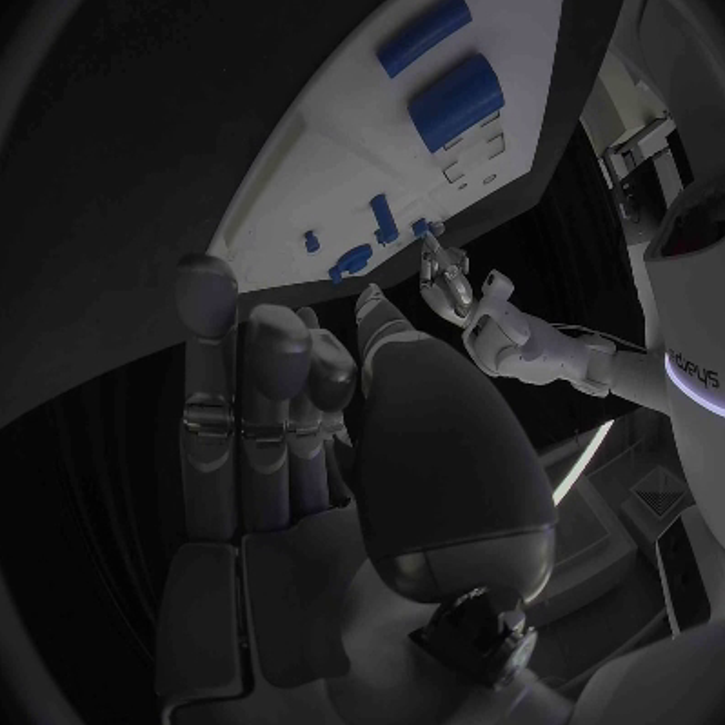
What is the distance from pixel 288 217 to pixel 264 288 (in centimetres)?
16.7

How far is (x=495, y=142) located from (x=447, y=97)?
0.320 feet

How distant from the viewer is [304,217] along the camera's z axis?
0.625 ft

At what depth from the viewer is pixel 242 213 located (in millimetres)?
152

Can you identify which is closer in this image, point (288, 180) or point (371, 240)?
point (288, 180)

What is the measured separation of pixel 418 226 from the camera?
0.34 meters

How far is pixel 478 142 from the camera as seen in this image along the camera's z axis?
17.1 centimetres

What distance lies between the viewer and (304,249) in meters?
0.28

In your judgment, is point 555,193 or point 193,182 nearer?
point 193,182

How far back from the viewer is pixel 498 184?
31.5 cm

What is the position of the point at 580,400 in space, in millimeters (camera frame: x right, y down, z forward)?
(1196, 170, 1013)

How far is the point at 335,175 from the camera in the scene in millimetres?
158

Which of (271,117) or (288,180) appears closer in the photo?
(271,117)

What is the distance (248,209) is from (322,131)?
6.8cm

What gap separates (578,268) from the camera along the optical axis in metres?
0.98

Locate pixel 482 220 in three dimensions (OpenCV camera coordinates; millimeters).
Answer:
(303, -288, 535)

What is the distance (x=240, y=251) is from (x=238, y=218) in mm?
61

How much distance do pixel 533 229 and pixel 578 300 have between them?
41.4cm

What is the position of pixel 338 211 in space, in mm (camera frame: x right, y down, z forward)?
(-22, -112, 210)

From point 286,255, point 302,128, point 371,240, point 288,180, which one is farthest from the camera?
point 371,240

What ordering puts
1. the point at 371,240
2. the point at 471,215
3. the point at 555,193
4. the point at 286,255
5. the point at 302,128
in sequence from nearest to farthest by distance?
the point at 302,128 < the point at 286,255 < the point at 371,240 < the point at 471,215 < the point at 555,193

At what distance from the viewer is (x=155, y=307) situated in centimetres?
21.0

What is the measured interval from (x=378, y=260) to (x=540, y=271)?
1207mm
